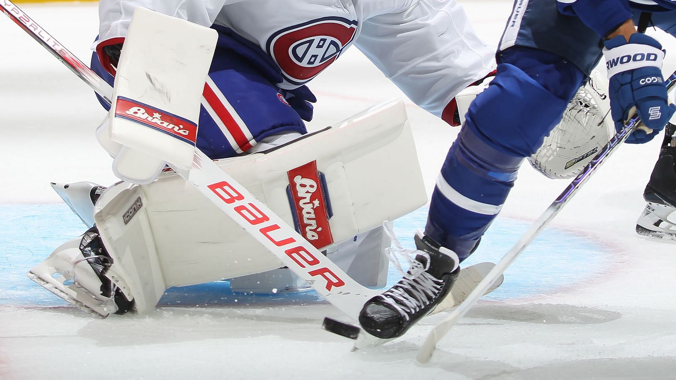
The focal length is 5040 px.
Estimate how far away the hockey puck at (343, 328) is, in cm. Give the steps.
Edge pixels: (322, 322), (359, 334)
Real size ≈ 8.0 cm
Apparent size = √((359 - 322)² + (334 - 322)²) = 39 px
Distance from the camera = focal length × real size / apparent size = 5040 × 8.0 / 39 = 1033.8 cm
